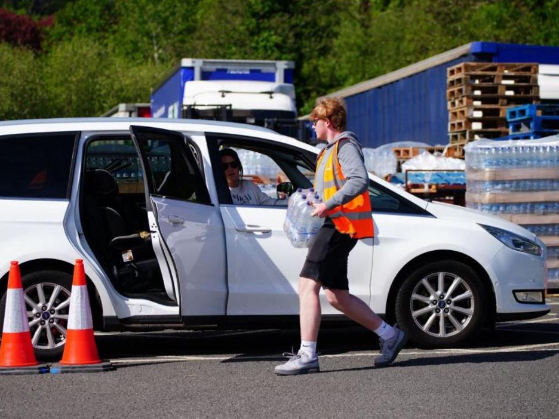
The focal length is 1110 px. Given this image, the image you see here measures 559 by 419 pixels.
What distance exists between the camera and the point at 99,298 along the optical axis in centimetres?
787

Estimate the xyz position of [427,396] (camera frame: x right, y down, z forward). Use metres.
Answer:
(0.88, 1.12, 6.67)

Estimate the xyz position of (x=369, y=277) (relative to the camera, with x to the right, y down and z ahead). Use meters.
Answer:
(0.66, 0.50, 8.16)

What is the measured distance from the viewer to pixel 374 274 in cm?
817

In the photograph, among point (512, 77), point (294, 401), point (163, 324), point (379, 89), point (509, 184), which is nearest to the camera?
point (294, 401)

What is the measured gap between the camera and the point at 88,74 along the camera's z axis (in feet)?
195

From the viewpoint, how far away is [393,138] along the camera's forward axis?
81.2 feet

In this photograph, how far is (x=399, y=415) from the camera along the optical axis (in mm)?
6144

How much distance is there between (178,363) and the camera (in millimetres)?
7970

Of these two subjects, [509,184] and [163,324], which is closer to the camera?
[163,324]

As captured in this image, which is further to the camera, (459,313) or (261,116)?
(261,116)

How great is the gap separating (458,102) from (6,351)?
42.3 feet

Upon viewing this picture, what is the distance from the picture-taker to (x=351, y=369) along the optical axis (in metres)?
7.64

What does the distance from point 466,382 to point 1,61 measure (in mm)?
47698

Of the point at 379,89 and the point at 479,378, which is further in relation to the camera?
the point at 379,89

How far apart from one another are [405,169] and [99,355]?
24.8ft

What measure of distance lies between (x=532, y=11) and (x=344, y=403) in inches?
1667

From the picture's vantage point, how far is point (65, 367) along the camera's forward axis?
7.42 m

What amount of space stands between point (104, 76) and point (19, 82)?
34.5ft

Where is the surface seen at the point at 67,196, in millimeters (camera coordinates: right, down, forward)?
(-1527, -97, 7945)

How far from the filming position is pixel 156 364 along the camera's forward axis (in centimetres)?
789

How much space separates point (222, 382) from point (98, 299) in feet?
4.15

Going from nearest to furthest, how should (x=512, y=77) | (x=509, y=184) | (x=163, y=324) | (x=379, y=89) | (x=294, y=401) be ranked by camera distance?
(x=294, y=401)
(x=163, y=324)
(x=509, y=184)
(x=512, y=77)
(x=379, y=89)
